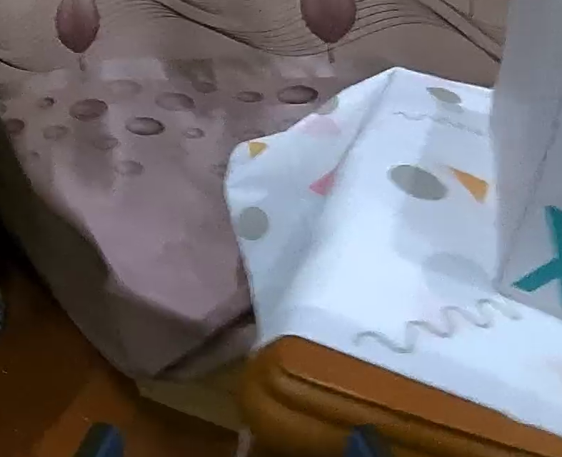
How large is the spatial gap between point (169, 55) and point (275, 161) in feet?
0.590

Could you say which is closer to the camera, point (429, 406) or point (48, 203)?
point (429, 406)

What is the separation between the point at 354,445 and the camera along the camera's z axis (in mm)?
100

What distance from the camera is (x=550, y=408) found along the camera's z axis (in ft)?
0.381

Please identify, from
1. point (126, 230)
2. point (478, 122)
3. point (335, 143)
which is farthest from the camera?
point (126, 230)

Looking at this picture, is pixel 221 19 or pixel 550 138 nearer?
pixel 550 138

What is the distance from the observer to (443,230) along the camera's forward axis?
7.53 inches

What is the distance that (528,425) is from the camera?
4.41 inches

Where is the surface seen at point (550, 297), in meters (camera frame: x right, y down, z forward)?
(0.109, 0.022, 0.151)

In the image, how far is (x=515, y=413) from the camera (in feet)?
0.378

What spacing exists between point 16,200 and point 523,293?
0.723 metres

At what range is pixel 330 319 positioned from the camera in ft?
0.472

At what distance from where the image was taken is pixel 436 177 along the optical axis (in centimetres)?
23.2

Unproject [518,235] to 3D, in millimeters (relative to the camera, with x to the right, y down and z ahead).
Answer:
(89, -1, 148)

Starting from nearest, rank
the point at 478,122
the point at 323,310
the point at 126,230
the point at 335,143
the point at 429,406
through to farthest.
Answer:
the point at 429,406, the point at 323,310, the point at 478,122, the point at 335,143, the point at 126,230

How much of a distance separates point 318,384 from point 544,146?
0.369ft

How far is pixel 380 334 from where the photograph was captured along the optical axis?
139mm

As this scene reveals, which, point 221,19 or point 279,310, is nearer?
point 279,310

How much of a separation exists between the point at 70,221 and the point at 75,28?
0.251 meters

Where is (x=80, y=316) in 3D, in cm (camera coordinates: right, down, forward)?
(-33.2, 13.9, 66.2)

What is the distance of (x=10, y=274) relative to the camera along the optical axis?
871 millimetres

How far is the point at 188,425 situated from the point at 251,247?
1.154ft

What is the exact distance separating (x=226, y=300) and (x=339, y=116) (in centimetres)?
23.2
